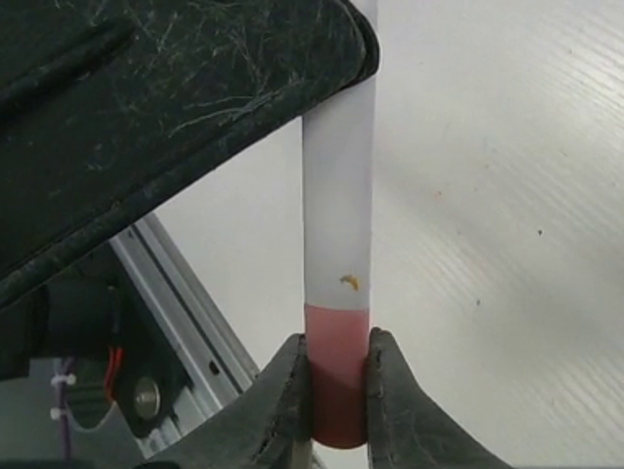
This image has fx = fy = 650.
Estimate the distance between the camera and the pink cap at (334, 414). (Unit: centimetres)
Roughly 12.7 cm.
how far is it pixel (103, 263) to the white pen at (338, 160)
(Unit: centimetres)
43.4 cm
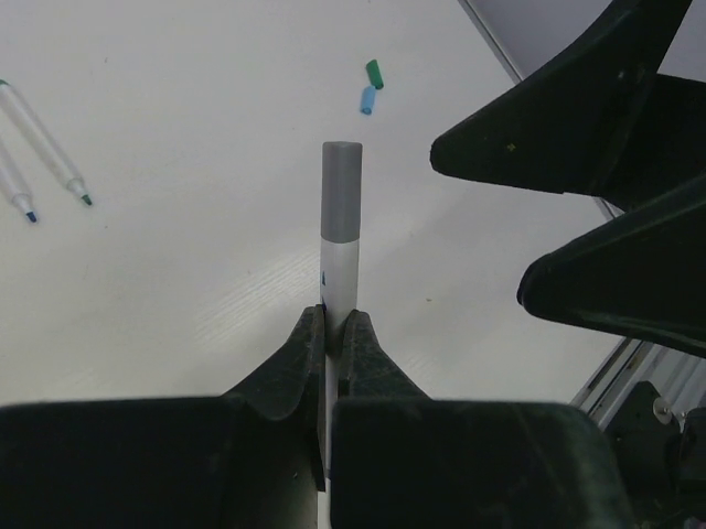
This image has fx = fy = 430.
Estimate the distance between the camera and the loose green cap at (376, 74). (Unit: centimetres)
Roughly 46.6 cm.
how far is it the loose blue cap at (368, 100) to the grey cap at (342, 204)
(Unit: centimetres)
36.5 cm
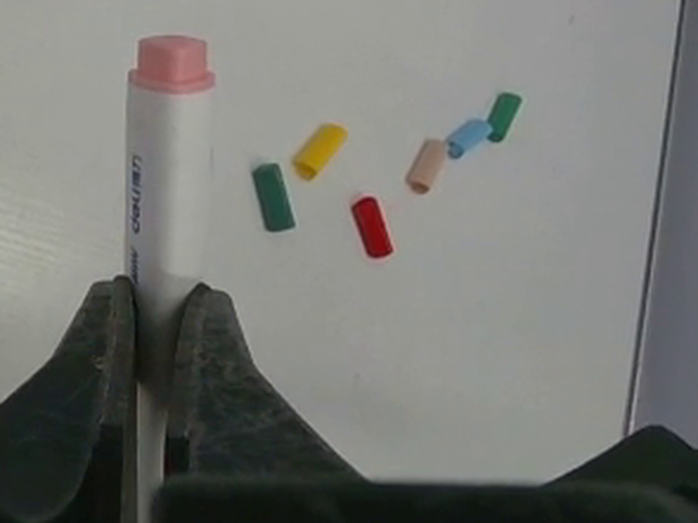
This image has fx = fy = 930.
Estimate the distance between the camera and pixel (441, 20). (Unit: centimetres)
Roughly 51.9 cm.
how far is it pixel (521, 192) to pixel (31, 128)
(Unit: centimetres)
33.3 cm
